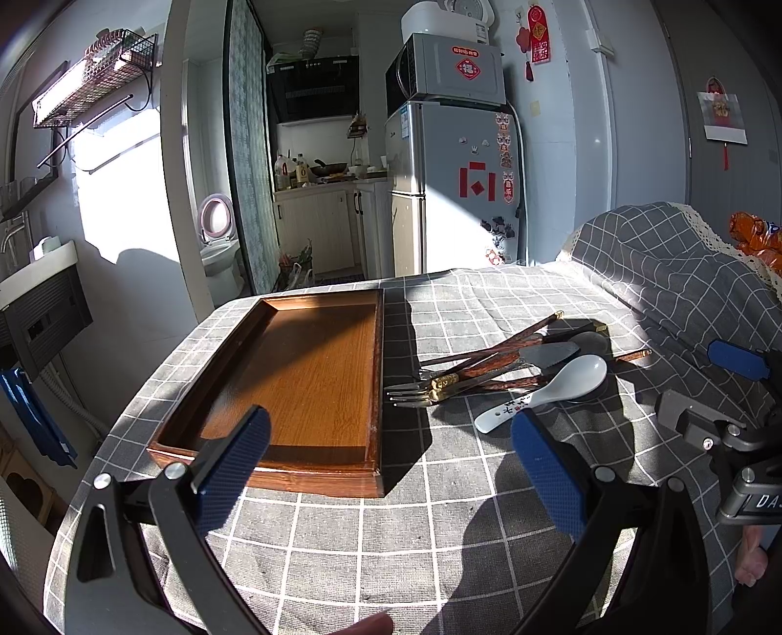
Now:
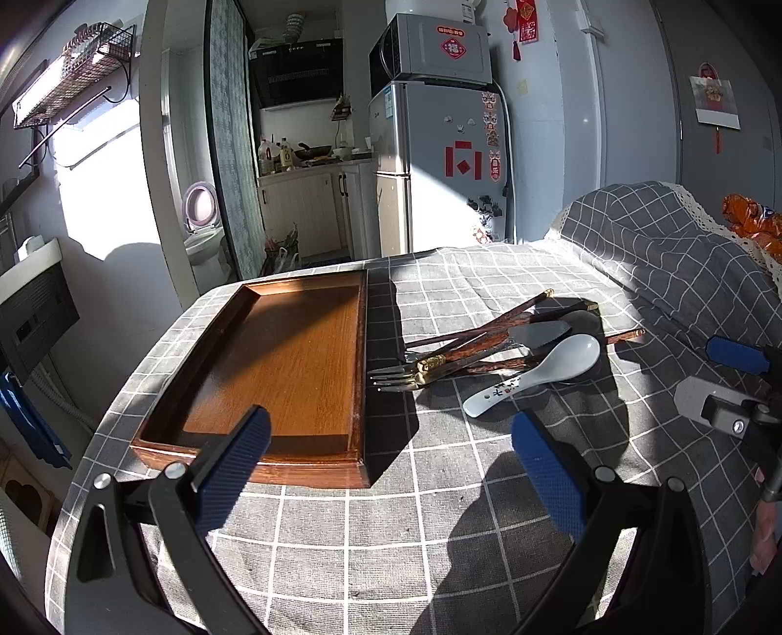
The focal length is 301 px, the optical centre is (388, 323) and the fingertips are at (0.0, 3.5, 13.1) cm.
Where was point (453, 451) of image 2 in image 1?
[464, 464]
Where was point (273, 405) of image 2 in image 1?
[291, 417]
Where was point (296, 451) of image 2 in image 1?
[314, 460]
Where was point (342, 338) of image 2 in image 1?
[359, 355]
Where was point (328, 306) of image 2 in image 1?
[345, 324]
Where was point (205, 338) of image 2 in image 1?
[223, 349]
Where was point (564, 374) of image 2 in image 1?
[572, 393]
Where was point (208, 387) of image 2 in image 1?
[226, 396]
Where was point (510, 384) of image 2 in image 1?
[519, 402]
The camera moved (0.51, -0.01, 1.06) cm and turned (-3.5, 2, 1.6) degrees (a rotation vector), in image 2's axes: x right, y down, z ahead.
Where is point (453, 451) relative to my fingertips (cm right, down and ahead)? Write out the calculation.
Same point in image 1: (464, 464)
Lens distortion: too large to triangulate
Estimated depth ~ 18.0 cm
Right of the camera ~ 4.3 cm
Down from the camera ~ 8.3 cm
From the fingertips = (right, down, depth) - fingertips = (4.3, 8.3, 18.0) - (0.0, 3.5, 13.1) = (4.3, 4.8, 4.9) cm
Between the fingers? no
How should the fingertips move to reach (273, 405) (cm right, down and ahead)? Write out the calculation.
Same point in image 1: (291, 417)
Lens distortion: too large to triangulate
Estimated depth ~ 21.4 cm
Right of the camera ~ -8.8 cm
Down from the camera ~ 6.4 cm
From the fingertips = (right, down, depth) - fingertips = (-8.8, 6.4, 21.4) - (0.0, 3.5, 13.1) = (-8.8, 2.9, 8.3) cm
Between the fingers? no
